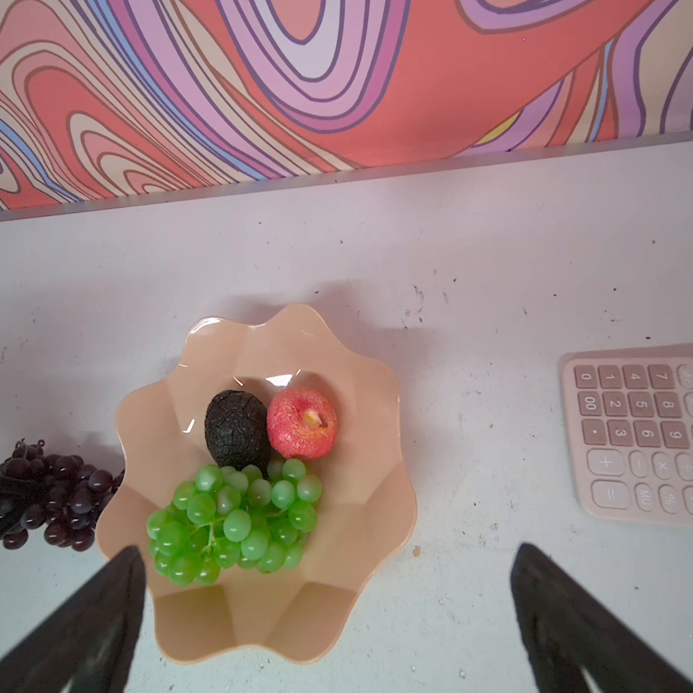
Up or down, and how much, to bring the fingers in line with the fruit bowl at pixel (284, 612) in the wrist camera picture? In inches, please. Roughly is fine. Answer in JSON. Count down as positive. Answer: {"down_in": 8}
How big is the gap between the gripper tips and the small red fruit? In inches, please. Roughly is fine. Answer in JSON. Answer: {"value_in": 9}
Ignoring left-right and up-down, how far ahead of the fingers along the approach axis is the fruit bowl? In inches, please. Roughly is fine. Answer in JSON. Answer: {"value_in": 4}
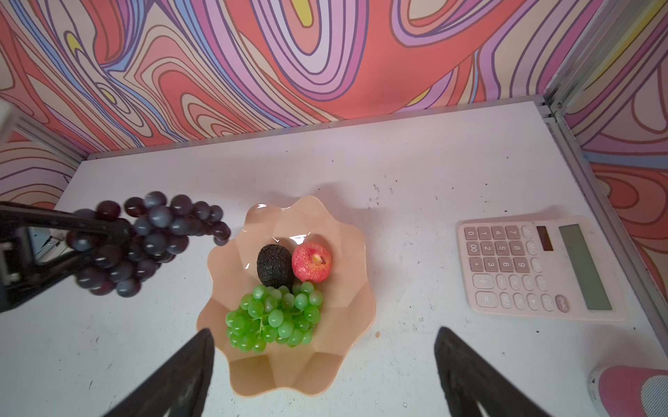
Up or down, and how much, to bring the fingers in line with the fruit bowl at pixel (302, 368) in the wrist camera picture? In inches, please. Roughly is fine. Answer in JSON. Count down as positive. Answer: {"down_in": 9}
How big is the gap between the gripper tips and the pink calculator? In inches, please. Roughly is fine. Answer in JSON. Answer: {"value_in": 15}
Ignoring left-right and up-down, how far ahead of the fingers along the approach axis is the small red fruit? In inches, please. Roughly is fine. Answer in JSON. Answer: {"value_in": 8}
